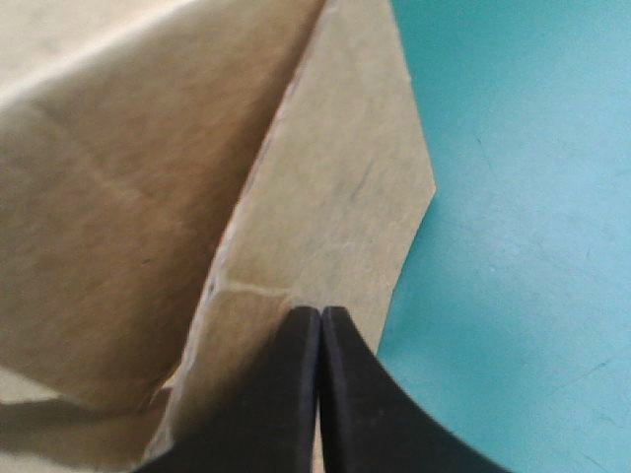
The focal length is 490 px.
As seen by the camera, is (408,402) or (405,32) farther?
(405,32)

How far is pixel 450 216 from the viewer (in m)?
0.275

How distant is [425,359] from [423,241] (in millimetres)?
64

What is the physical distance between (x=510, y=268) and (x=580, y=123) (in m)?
0.085

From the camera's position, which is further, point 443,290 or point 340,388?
point 443,290

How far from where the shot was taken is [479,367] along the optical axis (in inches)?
10.19

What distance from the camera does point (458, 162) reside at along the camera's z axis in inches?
10.93

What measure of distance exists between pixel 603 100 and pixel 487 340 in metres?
0.140

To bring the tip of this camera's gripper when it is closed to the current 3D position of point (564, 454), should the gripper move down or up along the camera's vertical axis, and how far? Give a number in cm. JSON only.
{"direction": "down", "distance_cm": 8.6}

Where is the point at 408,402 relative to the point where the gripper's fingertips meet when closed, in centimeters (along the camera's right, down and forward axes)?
(1.4, -0.2, -4.3)

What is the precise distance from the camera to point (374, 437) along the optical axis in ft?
0.223

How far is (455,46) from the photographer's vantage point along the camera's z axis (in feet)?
0.943

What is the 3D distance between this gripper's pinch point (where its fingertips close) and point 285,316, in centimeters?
1.1

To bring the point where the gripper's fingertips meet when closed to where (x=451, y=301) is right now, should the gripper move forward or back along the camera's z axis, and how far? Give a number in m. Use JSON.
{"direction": "forward", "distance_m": 0.146}

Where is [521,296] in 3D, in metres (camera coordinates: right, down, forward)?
(0.109, 0.043, 0.258)

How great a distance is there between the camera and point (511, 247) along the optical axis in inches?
10.34

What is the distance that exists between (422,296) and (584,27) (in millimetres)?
170

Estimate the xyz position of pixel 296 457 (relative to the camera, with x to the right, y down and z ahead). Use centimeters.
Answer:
(-0.2, 3.1, 6.2)

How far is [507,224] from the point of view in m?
0.265

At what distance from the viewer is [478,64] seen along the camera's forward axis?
0.282 meters

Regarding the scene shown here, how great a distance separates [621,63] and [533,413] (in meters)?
0.187

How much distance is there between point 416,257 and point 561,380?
93 millimetres

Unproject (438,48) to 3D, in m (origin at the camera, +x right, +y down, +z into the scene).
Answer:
(0.073, -0.098, 0.290)

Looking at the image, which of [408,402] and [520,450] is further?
[520,450]

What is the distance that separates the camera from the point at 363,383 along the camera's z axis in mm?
84
